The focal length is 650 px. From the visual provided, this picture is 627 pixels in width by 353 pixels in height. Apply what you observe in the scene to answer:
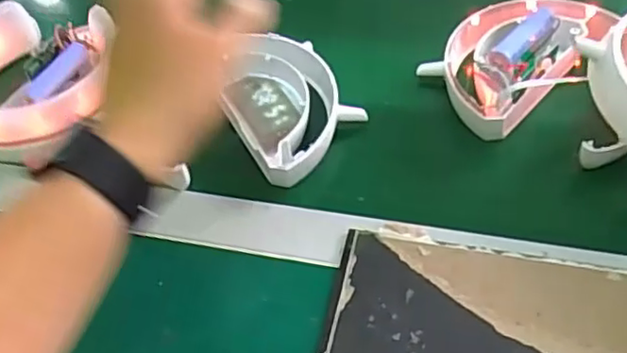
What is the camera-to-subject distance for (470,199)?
1.635 feet

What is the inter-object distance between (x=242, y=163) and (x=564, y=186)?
0.242 m

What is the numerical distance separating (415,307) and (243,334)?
0.104 metres

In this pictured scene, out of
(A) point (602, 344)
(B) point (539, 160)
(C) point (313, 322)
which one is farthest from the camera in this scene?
(B) point (539, 160)

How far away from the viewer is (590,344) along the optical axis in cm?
36.1

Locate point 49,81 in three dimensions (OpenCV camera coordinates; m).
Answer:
(-0.209, -0.075, 0.514)

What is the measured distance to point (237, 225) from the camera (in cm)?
40.6

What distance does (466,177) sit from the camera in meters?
0.500

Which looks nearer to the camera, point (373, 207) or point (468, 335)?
point (468, 335)

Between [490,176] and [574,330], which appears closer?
[574,330]

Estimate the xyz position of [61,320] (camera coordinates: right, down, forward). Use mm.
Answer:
(-119, 68, 305)

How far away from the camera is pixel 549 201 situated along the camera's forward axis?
0.485 metres

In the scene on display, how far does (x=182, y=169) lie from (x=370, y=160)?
0.477 feet

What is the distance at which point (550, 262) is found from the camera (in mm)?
394

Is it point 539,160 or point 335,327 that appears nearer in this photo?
point 335,327

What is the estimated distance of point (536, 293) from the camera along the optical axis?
1.256 ft

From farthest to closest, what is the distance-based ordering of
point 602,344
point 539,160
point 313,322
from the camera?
1. point 539,160
2. point 313,322
3. point 602,344

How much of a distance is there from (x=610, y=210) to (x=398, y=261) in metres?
0.181

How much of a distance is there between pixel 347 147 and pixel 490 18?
0.162m

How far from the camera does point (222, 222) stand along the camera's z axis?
1.319ft

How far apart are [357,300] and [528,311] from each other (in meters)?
0.099

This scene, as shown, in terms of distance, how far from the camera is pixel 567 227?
1.579ft

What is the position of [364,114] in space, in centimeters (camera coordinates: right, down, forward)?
(3.8, -4.7, 48.8)
